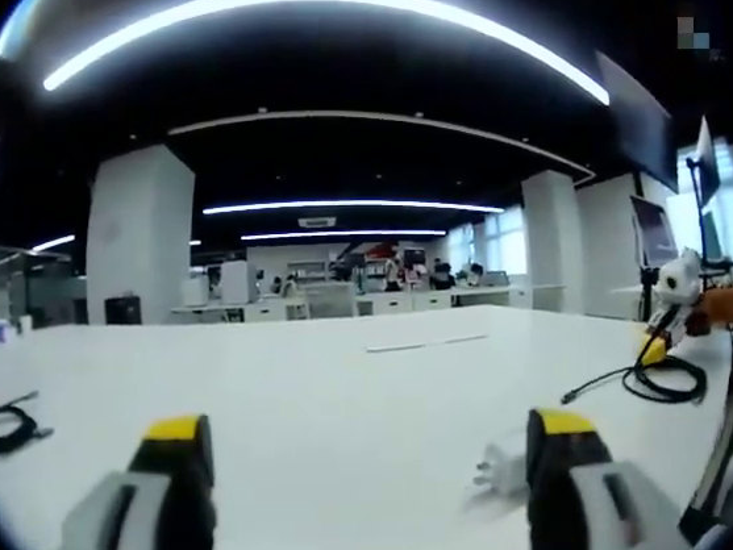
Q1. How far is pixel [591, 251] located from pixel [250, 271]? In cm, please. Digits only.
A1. 552

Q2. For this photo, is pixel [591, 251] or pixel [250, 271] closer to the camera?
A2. pixel [250, 271]

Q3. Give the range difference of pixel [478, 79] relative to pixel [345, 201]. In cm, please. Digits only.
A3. -284

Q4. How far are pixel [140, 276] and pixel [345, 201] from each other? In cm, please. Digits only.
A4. 366

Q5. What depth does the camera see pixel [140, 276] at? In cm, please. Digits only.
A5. 213

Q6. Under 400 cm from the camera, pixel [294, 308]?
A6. yes

